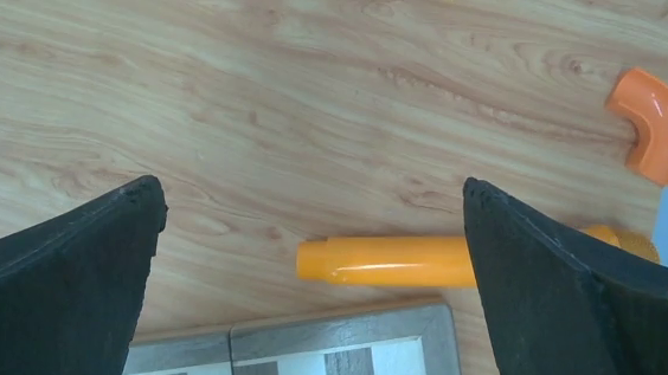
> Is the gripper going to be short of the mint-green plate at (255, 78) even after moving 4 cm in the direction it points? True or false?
I can't tell, because I don't see any mint-green plate.
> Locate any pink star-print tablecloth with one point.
I don't see any pink star-print tablecloth in this image.
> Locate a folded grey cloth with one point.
This image doesn't seem to have a folded grey cloth in it.
